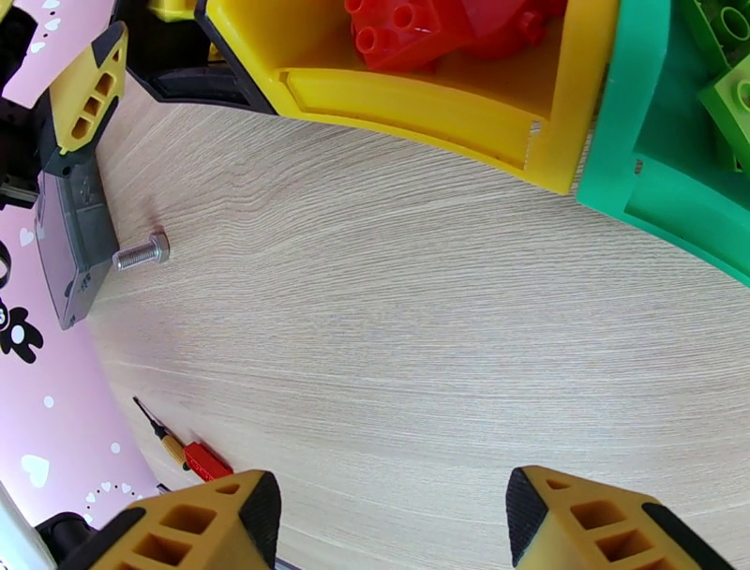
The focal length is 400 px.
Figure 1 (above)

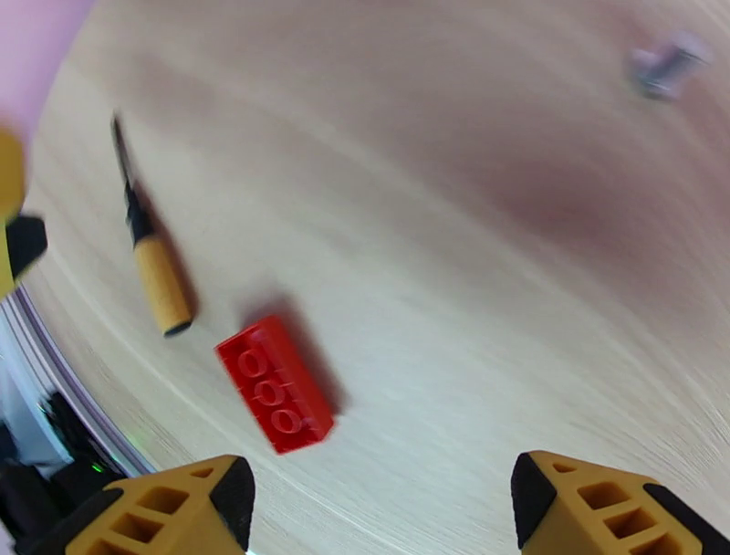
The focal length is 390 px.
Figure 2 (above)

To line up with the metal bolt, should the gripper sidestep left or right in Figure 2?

right

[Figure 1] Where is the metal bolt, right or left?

left

